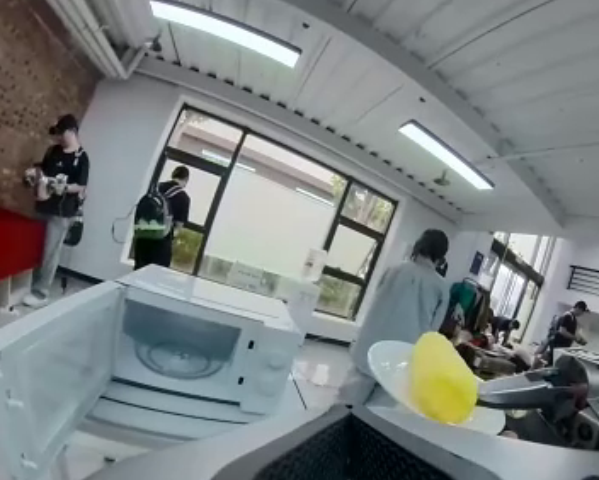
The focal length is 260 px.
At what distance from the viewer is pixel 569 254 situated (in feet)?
13.027

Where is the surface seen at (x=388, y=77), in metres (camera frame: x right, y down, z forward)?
(0.710, -1.431, 1.999)

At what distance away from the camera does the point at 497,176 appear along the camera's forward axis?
2479mm

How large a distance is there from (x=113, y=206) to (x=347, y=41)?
3118 millimetres

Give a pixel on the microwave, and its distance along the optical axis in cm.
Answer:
[186,344], 75.7 cm

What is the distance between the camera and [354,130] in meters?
3.144

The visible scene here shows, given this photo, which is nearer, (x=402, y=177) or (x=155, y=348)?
(x=155, y=348)

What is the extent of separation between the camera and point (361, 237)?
4.006 meters

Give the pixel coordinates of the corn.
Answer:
(443, 375)

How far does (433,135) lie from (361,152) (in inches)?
63.14

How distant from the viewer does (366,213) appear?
3.976 metres

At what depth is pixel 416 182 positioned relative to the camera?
12.279 ft

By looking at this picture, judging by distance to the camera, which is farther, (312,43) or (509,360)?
(509,360)

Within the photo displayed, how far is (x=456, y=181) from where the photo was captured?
3127 millimetres

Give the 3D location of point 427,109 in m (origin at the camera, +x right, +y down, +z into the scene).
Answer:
(1.145, -1.265, 2.142)

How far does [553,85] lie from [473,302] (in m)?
3.675

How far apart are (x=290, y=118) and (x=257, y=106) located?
434mm

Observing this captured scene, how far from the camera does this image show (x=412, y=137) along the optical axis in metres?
2.081

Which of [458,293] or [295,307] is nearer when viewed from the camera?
[295,307]
